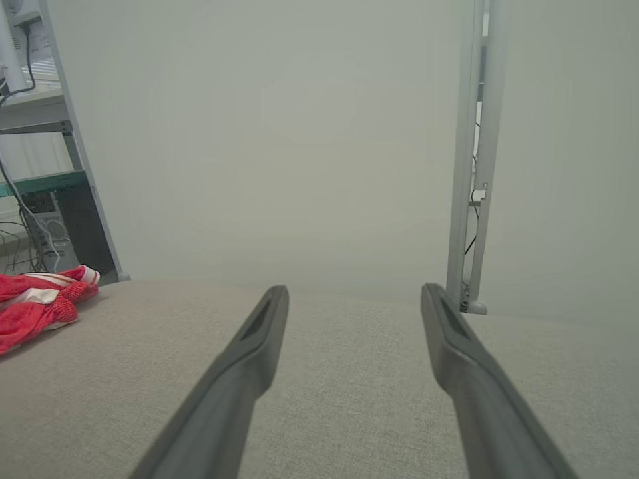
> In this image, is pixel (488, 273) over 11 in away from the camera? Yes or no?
Yes.
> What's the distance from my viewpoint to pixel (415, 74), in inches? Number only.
23.0
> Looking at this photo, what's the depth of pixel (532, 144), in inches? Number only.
21.7
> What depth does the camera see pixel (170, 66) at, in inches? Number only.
29.8
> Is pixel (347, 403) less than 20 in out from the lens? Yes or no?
Yes.
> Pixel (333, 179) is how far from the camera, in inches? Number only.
27.9
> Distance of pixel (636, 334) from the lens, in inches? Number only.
13.8
